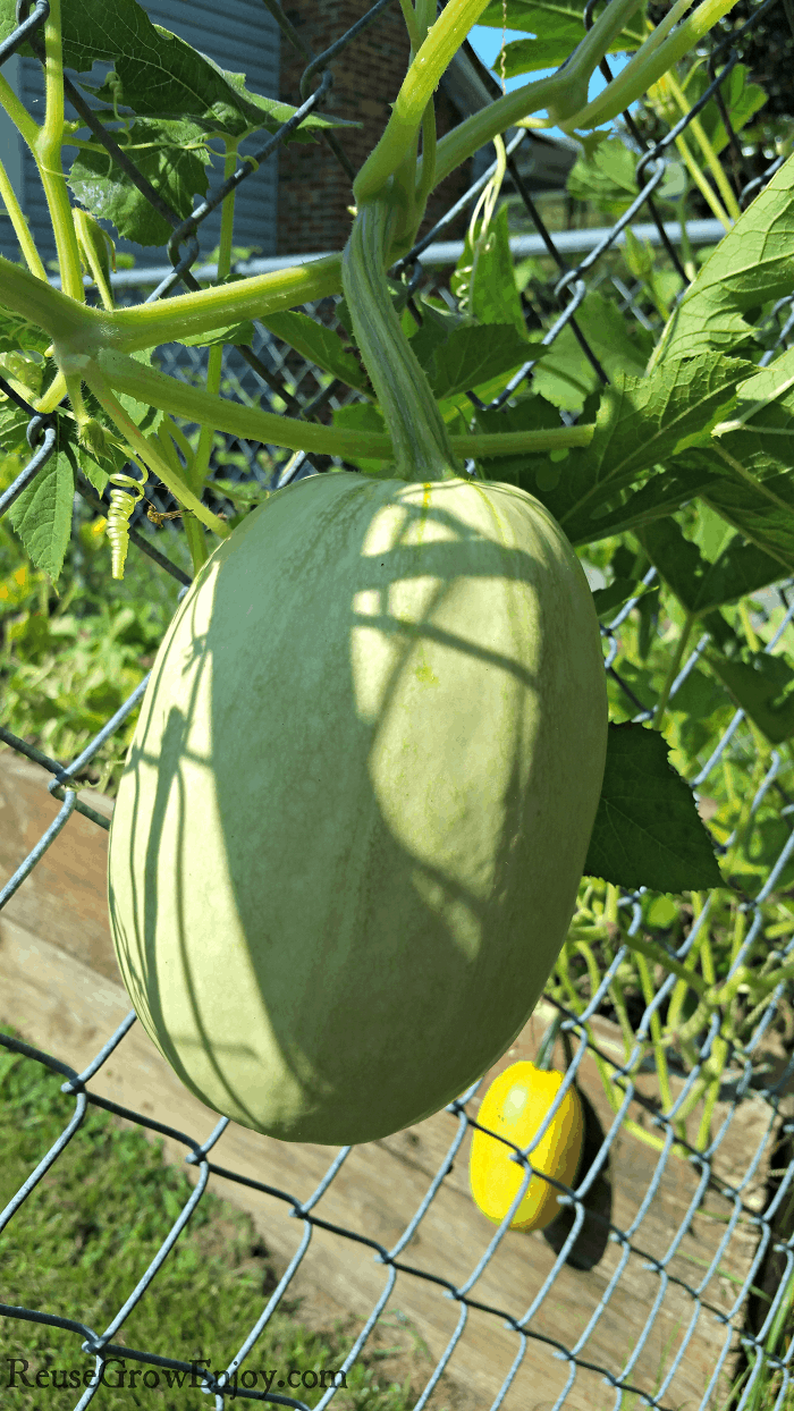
- Find the distance between the squash stem near <393, 351> and the camera. [cm] Say it as you would aloud.
- Forty-nine centimetres
- depth from camera for the green squash near <357, 804>
[cm] Say it as you would aloud.
- Forty-five centimetres
- If I drew a straight line from the small yellow fruit near <521, 1128> to the squash stem near <393, 351>, how long would it be, in cm? Say it as you would aloud.
- Sixty-seven centimetres
- Looking at this photo, is the small yellow fruit near <521, 1128> or the spot at pixel <298, 606> farther from where the picture was taken?
- The small yellow fruit near <521, 1128>
